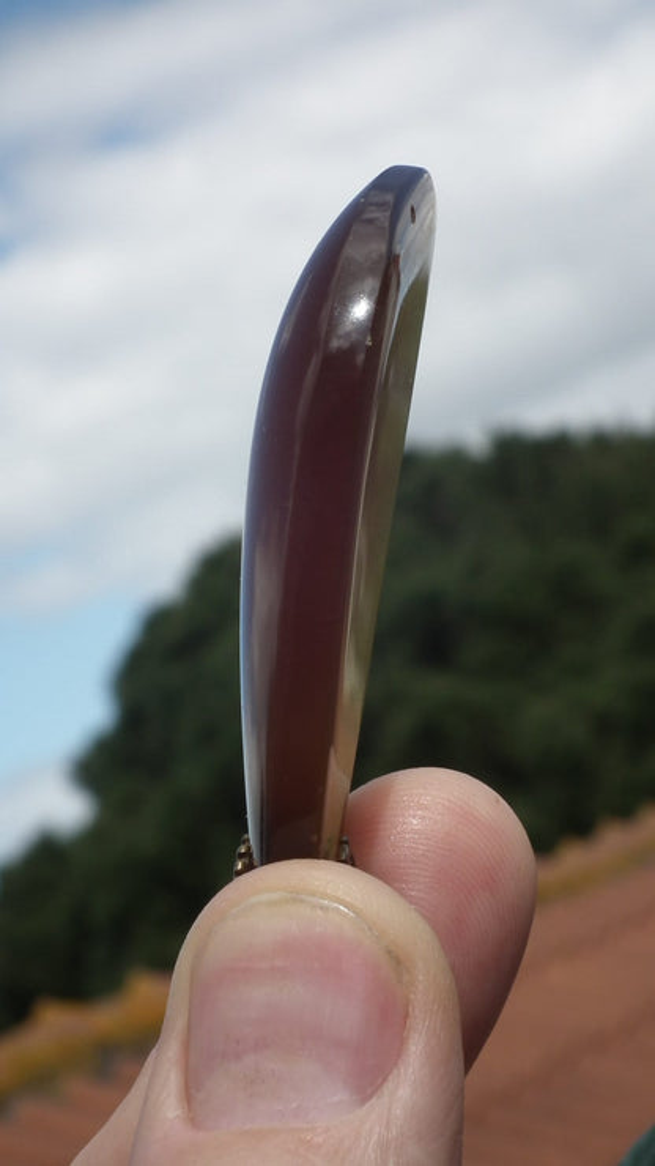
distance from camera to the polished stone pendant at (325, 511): 5.9 inches
